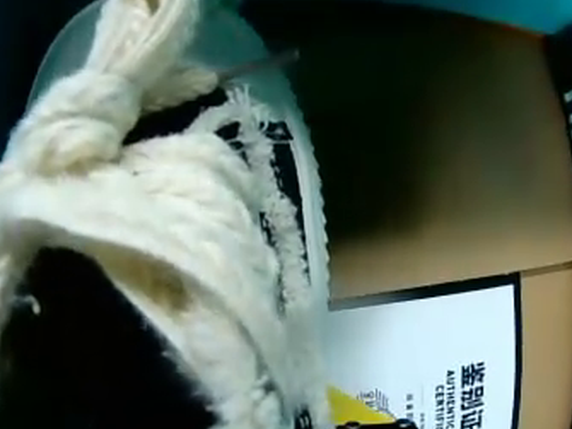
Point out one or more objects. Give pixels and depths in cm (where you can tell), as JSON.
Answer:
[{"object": "fleece-collared shoe", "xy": [192, 248]}, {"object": "printed white card", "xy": [432, 364], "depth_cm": 13.6}]

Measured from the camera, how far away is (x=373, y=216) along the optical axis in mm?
143

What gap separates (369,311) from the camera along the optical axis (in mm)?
138

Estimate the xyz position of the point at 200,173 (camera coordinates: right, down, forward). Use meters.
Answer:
(-0.015, -0.007, 0.063)

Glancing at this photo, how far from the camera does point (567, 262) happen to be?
144 mm

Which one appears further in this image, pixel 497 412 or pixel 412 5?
pixel 412 5

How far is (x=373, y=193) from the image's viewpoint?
14.5cm

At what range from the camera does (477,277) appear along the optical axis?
14.2cm

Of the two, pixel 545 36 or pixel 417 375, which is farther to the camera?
pixel 545 36

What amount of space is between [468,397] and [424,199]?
0.094m

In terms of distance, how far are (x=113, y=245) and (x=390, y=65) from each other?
14.8 centimetres

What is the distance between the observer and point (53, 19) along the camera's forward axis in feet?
0.398

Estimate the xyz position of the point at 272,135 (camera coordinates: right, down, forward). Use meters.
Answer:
(-0.003, -0.019, 0.087)

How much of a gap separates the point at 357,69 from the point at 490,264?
4.21 inches

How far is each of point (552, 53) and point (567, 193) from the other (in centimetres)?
9.0

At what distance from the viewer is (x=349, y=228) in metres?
0.142

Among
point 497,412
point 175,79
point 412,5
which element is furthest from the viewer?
point 412,5

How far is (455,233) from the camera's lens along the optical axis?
0.472ft
